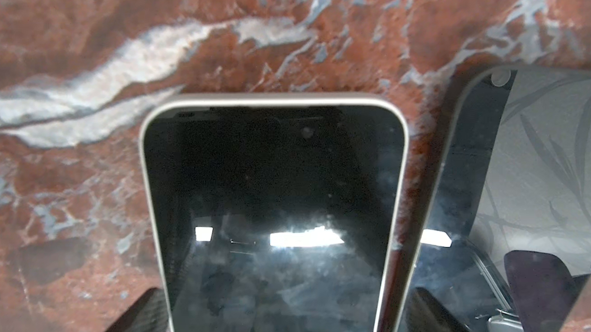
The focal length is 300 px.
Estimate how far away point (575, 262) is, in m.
0.110
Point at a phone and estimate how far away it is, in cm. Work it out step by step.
Position in the image: (272, 174)
Opposite edges: (157, 249), (388, 249)
Apparent span = 388 - 157 = 231 px
Actual span ≈ 7.1 cm
Distance = focal length * actual span / apparent span = 300 * 7.1 / 231 = 9.2 cm
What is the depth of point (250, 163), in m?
0.083
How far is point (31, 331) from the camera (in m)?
0.105
